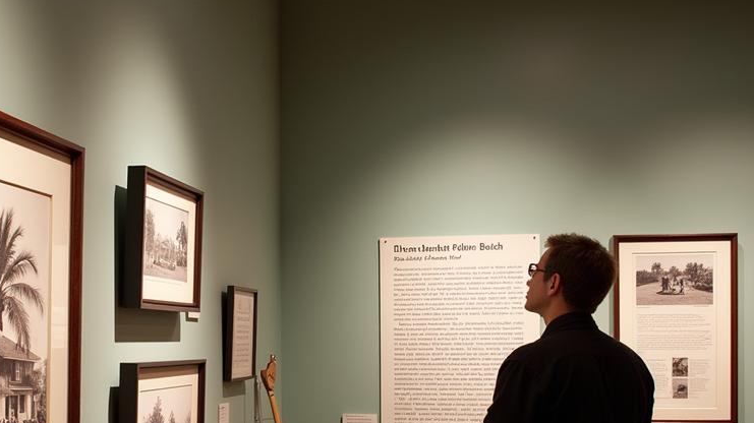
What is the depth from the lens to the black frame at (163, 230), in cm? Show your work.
Opposite edges: (164, 173), (158, 310)
True size across the line of sight ≈ 36.9 cm
Size in the image = √((164 − 158)² + (310 − 173)²) = 137 px
Focal length ≈ 980 px
Depth = focal length × true size ÷ size in the image = 980 × 36.9 ÷ 137 = 264.0 cm
